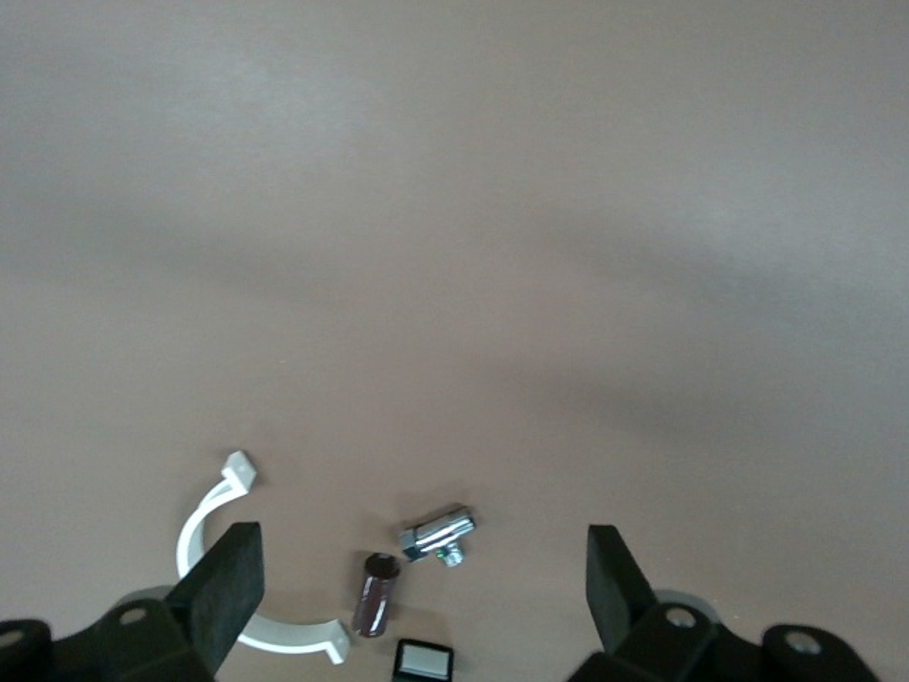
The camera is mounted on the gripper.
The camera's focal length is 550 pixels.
finger alignment to the white curved plastic clip ... Left by 14 cm; down by 21 cm.
the white curved plastic clip depth along approach from the fingertips ... 28 cm.
